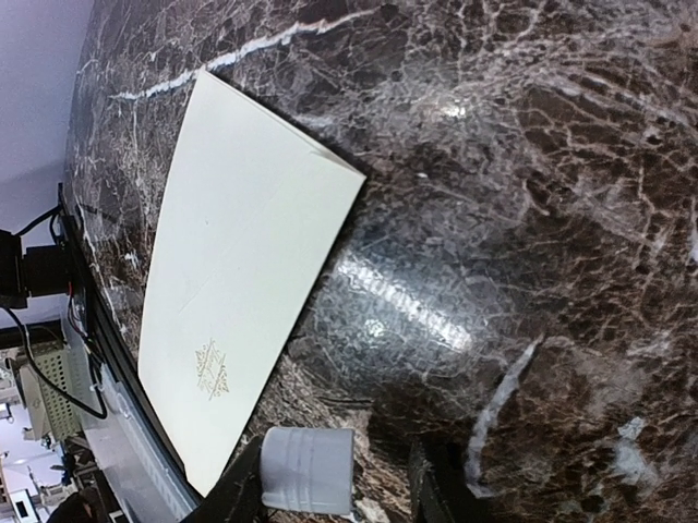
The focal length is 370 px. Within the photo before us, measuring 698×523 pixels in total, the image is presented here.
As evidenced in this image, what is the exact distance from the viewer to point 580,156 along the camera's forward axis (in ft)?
0.205

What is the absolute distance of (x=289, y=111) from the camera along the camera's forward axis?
0.115 metres

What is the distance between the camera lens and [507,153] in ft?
0.240

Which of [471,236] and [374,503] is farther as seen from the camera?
[374,503]

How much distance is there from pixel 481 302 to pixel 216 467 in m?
0.175

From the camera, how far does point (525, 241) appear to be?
0.239 ft

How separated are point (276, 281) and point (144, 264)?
0.449ft

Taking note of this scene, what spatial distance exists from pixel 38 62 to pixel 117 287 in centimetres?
42.4

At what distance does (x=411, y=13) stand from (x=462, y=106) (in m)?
0.031

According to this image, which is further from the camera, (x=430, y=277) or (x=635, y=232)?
(x=430, y=277)

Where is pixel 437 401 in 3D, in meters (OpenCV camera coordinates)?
(0.026, 0.036, 0.090)

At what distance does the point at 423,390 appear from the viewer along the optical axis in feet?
0.304

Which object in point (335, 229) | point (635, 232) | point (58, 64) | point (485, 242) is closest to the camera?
point (635, 232)

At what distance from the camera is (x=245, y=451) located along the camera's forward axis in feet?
0.268

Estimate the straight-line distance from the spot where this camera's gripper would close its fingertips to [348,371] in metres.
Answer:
0.025

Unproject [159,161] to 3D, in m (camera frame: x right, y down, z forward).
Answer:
(-0.099, -0.056, 0.186)

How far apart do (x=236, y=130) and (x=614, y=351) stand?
135 millimetres

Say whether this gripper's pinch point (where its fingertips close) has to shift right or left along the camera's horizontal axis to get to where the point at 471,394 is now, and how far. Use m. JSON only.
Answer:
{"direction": "right", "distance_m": 0.032}

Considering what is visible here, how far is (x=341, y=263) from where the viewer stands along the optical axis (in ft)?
0.351

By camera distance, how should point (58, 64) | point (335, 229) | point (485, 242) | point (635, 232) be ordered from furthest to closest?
1. point (58, 64)
2. point (335, 229)
3. point (485, 242)
4. point (635, 232)

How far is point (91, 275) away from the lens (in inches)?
13.27

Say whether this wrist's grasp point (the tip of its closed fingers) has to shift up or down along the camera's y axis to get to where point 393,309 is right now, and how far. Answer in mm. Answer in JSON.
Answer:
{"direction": "up", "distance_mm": 39}

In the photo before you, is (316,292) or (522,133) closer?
(522,133)

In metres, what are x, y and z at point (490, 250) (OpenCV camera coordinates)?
(0.034, -0.003, 0.078)

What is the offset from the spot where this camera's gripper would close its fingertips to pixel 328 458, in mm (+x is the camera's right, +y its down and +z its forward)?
(-3, -6, -15)

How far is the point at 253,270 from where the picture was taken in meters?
0.131
